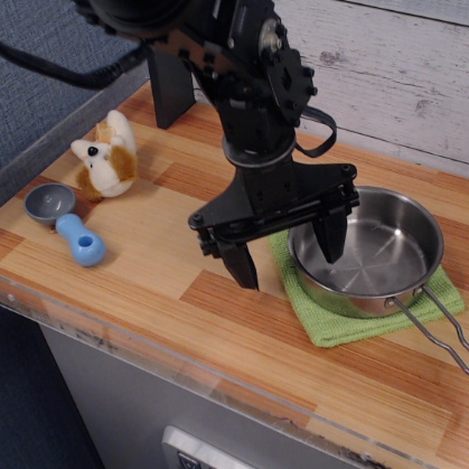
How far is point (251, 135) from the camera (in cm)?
34.8
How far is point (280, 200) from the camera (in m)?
0.388
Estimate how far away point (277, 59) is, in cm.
31.1
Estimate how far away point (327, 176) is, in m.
0.402
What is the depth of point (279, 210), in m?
0.390
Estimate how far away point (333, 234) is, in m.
0.420
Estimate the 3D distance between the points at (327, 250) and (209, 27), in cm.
20.0
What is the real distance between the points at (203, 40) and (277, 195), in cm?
13.0
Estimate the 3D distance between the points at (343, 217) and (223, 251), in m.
0.075
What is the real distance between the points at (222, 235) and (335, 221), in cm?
6.9
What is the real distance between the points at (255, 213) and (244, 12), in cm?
13.5
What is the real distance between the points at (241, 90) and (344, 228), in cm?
12.0
